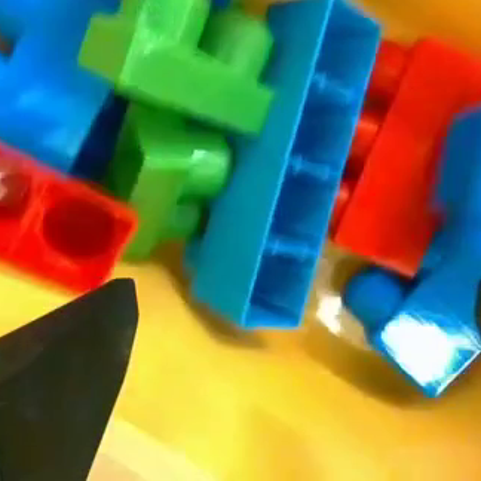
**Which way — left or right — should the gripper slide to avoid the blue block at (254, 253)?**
right

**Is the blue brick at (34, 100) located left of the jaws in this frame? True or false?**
true

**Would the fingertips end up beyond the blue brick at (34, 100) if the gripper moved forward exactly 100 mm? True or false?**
true

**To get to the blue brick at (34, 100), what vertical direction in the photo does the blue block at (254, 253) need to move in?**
up

